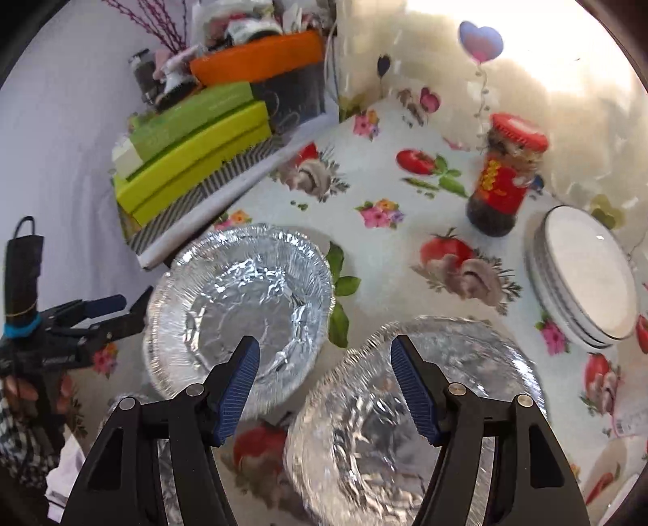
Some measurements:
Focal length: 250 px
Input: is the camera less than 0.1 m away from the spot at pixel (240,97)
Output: nope
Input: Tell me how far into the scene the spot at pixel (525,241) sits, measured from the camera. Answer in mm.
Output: approx. 232 mm
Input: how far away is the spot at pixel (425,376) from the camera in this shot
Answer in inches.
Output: approx. 3.2 in
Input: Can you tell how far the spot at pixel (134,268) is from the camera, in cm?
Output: approx. 92.3 cm
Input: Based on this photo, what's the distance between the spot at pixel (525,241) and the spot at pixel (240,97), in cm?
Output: approx. 45.8 cm
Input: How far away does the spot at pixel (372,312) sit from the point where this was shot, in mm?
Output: approx. 217 mm
